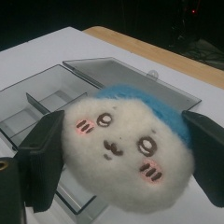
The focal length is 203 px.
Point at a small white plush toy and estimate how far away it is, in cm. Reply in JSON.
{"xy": [127, 146], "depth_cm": 7.2}
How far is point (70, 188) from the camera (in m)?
0.21
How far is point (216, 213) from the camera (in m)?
0.19
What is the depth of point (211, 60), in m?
1.84
